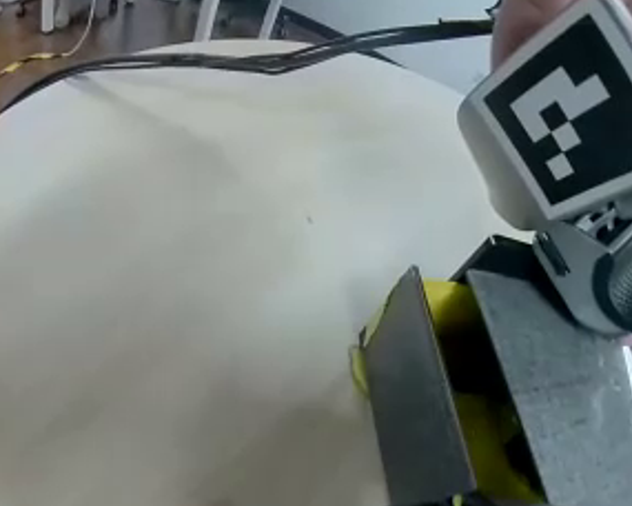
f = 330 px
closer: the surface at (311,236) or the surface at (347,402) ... the surface at (347,402)
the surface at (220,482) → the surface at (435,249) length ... 18 cm
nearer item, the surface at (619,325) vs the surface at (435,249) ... the surface at (619,325)
